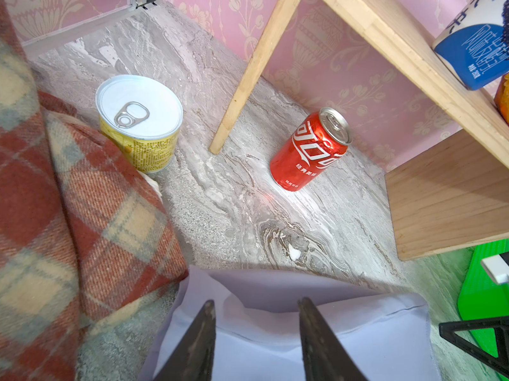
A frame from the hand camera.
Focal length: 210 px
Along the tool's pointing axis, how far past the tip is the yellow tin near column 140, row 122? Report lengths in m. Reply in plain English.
0.143 metres forward.
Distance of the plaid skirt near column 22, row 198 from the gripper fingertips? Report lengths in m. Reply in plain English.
It's 0.155 metres.
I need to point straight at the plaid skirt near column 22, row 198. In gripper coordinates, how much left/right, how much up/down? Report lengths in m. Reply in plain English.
Go 0.144 metres to the left and 0.023 metres up.
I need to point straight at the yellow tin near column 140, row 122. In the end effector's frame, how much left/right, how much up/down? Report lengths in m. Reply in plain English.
To center the yellow tin near column 140, row 122 on the tool axis, the gripper moves 0.112 metres to the left and 0.048 metres up.
